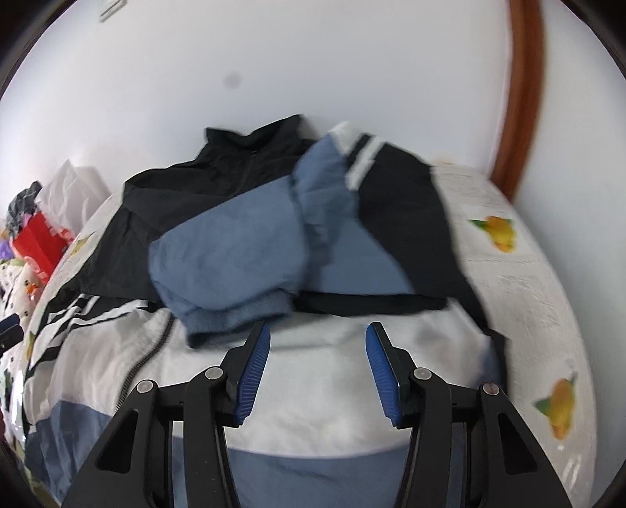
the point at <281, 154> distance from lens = 0.373 metres
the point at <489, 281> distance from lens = 0.207 metres
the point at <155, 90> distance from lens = 0.298 metres
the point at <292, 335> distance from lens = 0.182 metres
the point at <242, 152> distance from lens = 0.396 metres
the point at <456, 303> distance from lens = 0.182 metres
